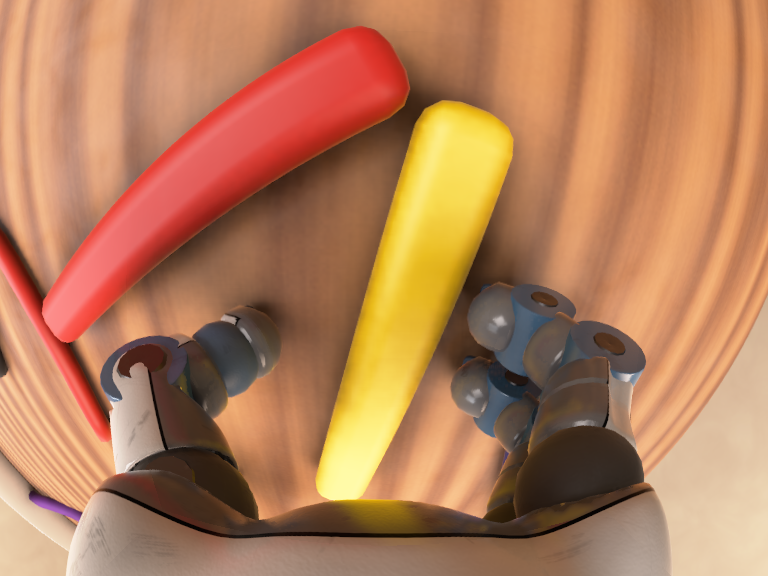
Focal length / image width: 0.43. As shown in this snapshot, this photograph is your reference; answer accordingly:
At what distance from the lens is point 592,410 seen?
0.049 metres

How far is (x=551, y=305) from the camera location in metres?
0.085

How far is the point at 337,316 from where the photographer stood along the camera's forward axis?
112 millimetres

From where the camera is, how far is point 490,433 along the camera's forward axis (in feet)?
0.343

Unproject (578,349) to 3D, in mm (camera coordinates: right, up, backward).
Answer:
(46, -14, -67)

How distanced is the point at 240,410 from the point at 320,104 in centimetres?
13.3

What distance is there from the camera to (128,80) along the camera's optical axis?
0.229ft

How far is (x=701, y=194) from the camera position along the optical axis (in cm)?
8.8

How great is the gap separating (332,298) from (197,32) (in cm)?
9.9

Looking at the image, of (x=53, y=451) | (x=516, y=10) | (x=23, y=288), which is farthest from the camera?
(x=53, y=451)

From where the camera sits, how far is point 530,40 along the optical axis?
7.0cm

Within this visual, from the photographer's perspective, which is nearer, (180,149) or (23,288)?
(180,149)

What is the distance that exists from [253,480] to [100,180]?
181 millimetres

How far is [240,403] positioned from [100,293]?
0.078 meters

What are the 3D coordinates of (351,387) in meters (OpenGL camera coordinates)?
(-0.011, -0.033, -0.104)

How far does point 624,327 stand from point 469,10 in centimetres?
13.6

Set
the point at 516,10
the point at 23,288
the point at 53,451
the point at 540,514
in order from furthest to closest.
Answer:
the point at 53,451 → the point at 23,288 → the point at 516,10 → the point at 540,514

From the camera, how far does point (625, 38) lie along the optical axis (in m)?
0.065

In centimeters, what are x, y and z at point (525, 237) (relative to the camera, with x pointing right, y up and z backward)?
(4.6, 1.6, -9.9)

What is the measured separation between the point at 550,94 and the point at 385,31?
0.168 ft

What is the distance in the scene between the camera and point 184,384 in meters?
0.068

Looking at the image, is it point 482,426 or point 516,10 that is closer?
point 516,10
